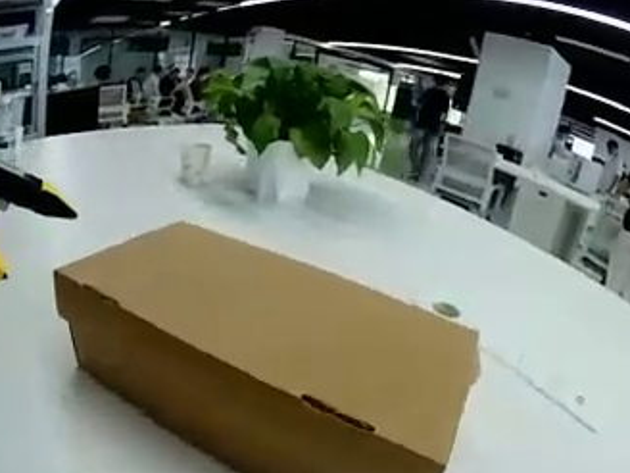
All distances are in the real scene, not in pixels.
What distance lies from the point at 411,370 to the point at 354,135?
1.905 feet

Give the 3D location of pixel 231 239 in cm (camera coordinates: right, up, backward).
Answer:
(-7.6, -0.2, -36.8)

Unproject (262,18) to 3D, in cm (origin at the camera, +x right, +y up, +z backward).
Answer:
(-83.3, 380.4, -623.6)

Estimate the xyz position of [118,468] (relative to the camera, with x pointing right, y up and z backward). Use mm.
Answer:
(-133, -149, -216)

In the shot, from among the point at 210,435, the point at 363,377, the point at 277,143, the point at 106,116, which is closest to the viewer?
the point at 363,377

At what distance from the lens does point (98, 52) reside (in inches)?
213.82

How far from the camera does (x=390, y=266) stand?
617 millimetres

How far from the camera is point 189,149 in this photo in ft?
2.814

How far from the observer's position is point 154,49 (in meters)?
5.903

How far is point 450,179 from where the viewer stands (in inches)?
129.00

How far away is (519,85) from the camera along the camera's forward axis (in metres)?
4.736

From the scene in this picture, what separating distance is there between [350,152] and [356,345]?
0.551 meters

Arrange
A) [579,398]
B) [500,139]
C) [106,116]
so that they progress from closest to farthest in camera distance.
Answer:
[579,398]
[106,116]
[500,139]

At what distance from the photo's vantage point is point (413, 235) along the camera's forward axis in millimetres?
792

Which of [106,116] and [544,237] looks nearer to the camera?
[544,237]

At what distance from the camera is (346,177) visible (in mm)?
1171

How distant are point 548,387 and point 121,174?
94.6 cm

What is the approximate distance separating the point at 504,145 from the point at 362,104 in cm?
491.7

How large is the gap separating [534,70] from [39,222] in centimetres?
570.0

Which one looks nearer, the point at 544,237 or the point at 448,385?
the point at 448,385

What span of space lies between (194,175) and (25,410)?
68.1cm

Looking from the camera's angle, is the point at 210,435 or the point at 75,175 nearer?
the point at 210,435

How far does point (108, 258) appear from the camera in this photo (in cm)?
29.3
